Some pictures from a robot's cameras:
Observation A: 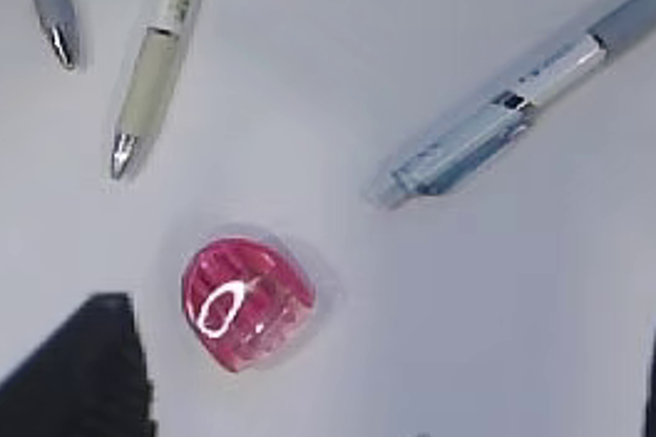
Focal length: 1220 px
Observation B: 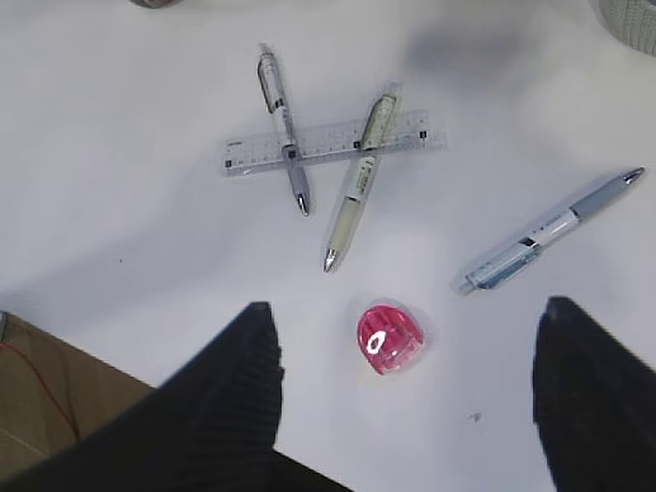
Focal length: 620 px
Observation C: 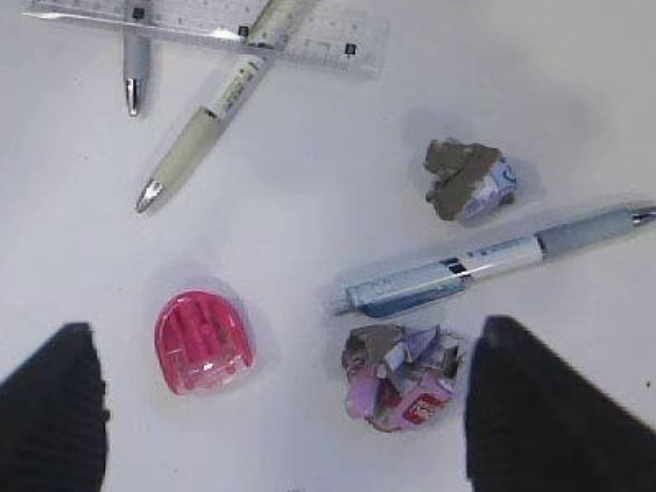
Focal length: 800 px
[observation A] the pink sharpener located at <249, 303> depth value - 402 millimeters.
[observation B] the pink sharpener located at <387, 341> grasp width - 40 millimeters.
